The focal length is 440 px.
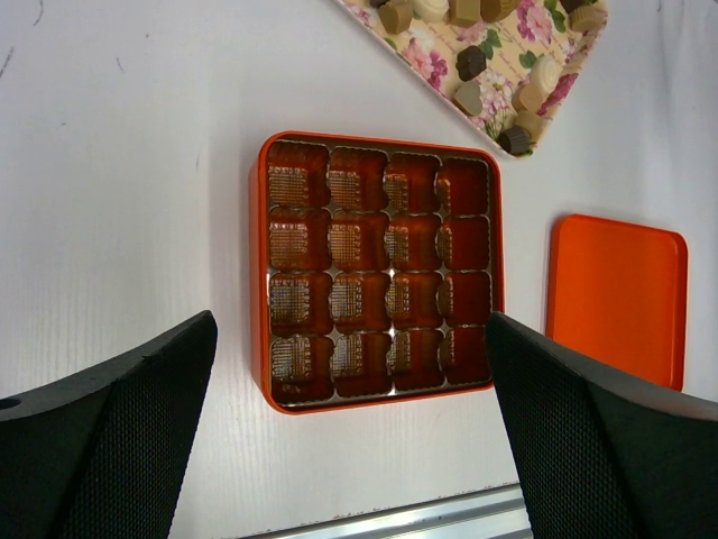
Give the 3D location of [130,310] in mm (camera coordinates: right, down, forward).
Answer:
(-153, 26, 292)

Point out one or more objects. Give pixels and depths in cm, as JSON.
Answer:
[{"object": "flat orange lid", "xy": [617, 297], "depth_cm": 44.7}, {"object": "orange grid box", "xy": [376, 271], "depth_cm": 33.7}]

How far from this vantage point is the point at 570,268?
42.4 cm

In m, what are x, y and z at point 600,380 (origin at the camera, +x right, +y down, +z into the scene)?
(0.049, 0.022, 0.089)

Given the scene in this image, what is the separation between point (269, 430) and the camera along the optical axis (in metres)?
0.323

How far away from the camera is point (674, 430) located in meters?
0.063

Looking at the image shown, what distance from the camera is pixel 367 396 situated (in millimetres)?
294

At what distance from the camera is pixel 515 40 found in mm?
408

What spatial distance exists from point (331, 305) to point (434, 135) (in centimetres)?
17.4

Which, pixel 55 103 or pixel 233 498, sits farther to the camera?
pixel 233 498

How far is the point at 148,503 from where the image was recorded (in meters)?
0.101

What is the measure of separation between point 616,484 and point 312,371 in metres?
0.258

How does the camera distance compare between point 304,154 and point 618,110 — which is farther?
point 618,110

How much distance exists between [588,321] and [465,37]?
11.50 inches

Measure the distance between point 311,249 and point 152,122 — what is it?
13.9cm

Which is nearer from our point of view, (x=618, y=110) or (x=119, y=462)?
(x=119, y=462)

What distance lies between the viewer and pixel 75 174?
282 mm

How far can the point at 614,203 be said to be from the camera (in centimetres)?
45.2
